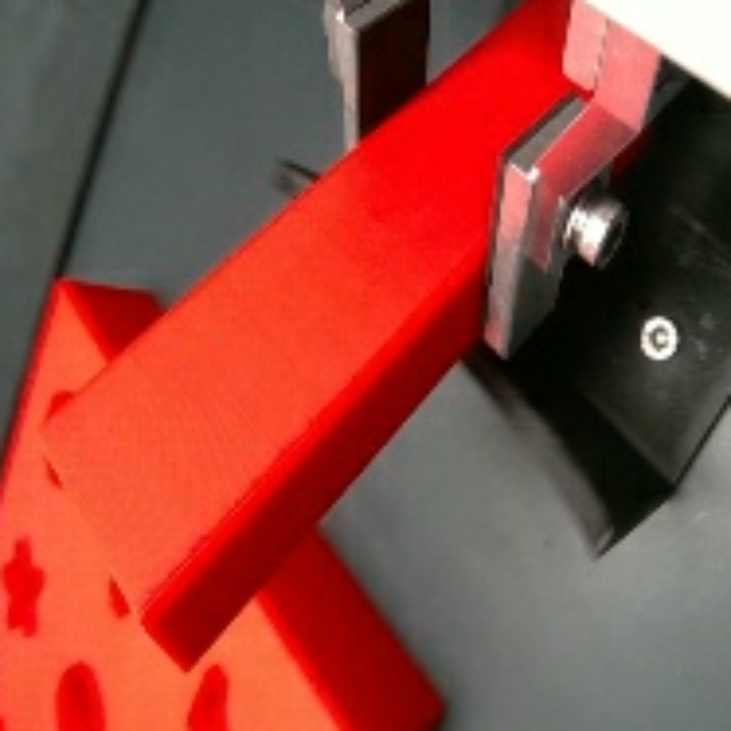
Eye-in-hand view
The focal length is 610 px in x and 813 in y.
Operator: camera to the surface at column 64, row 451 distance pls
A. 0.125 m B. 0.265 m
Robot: A
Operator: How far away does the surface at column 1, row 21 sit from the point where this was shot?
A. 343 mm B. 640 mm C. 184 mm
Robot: A
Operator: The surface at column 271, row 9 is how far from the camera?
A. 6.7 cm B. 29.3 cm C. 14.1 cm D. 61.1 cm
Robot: B
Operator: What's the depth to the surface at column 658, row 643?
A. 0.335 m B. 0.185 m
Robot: B
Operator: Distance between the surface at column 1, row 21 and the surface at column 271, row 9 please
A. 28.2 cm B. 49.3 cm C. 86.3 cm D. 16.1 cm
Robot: D
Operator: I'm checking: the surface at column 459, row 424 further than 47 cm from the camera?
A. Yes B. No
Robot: B
